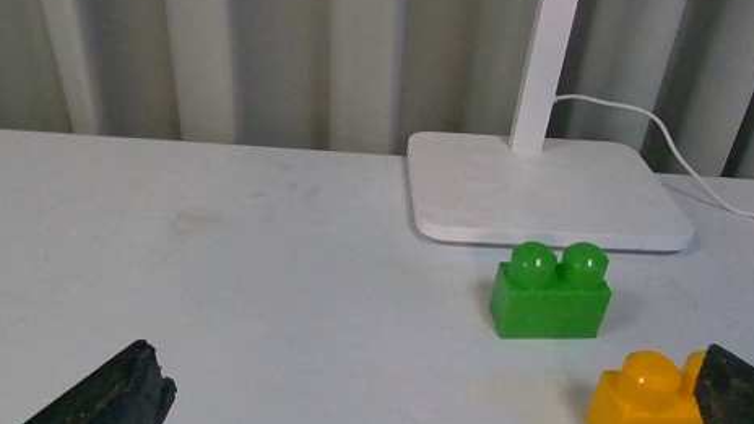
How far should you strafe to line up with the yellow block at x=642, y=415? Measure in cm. 12.4cm to the right
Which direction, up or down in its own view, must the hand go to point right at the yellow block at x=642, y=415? Down
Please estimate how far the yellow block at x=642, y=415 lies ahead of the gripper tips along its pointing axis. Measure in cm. 14.8cm
